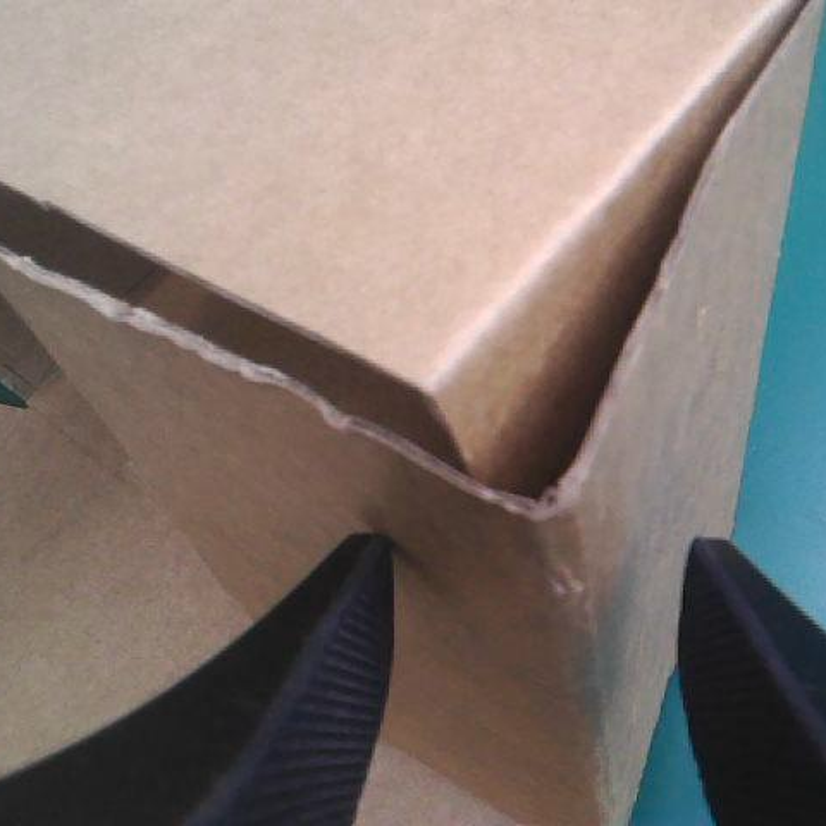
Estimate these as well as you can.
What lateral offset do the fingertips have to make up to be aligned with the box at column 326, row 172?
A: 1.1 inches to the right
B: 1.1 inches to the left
B
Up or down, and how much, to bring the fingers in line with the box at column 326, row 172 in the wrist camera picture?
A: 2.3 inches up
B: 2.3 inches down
A
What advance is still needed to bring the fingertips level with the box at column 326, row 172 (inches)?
0.2 inches.
